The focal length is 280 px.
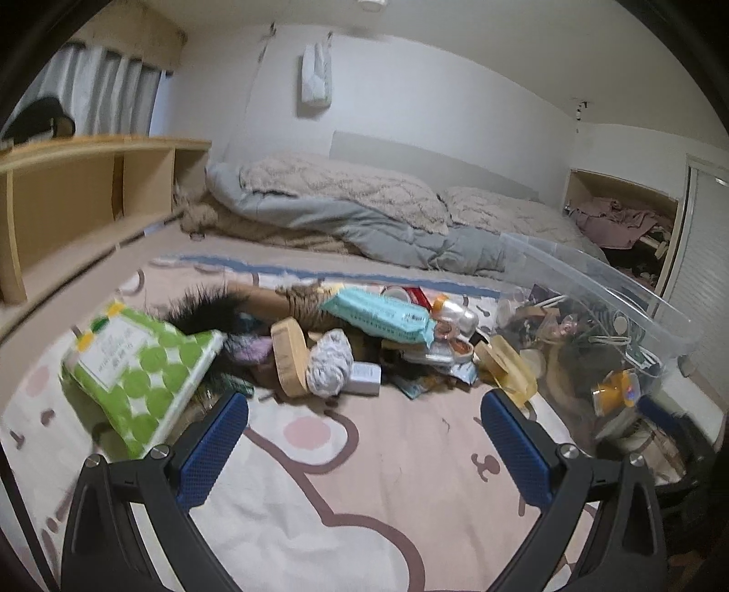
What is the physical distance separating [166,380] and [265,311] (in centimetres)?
18.5

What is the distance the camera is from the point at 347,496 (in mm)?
197

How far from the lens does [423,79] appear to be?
0.95m

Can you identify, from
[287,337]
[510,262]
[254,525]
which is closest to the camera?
[254,525]

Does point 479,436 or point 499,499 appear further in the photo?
point 479,436

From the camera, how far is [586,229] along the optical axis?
114.8cm

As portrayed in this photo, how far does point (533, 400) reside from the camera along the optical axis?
0.34 metres

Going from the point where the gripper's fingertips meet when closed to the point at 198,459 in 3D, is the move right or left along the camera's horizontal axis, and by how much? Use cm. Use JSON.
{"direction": "left", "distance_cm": 5.0}

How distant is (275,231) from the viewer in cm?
77.5

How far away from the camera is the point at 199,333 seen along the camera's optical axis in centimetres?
24.3

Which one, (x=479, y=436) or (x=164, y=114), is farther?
(x=164, y=114)

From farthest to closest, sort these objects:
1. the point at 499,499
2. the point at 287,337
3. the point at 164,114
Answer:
the point at 164,114, the point at 287,337, the point at 499,499

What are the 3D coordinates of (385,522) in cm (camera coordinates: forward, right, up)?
(17.7, 1.9, -16.9)

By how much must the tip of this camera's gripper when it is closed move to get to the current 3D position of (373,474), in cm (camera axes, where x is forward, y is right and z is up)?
(9.0, 1.0, -11.1)

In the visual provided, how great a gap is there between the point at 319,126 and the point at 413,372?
1.15m

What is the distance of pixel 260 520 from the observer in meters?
0.16

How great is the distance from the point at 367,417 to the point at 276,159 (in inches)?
33.10

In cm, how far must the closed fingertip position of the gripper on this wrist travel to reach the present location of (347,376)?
17.3

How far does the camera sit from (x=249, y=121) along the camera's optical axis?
0.96 metres

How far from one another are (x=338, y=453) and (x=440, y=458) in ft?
0.33

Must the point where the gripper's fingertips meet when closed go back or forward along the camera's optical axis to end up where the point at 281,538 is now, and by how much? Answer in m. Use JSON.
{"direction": "forward", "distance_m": 0.020}

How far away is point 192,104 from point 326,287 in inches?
48.09

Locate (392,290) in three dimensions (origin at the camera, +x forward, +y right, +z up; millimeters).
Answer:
(457, 50, 34)

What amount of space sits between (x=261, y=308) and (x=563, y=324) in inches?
16.63

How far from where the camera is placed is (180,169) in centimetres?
97.4

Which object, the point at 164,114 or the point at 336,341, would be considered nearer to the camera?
the point at 336,341

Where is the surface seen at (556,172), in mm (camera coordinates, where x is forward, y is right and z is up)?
(1223, 1161, 830)
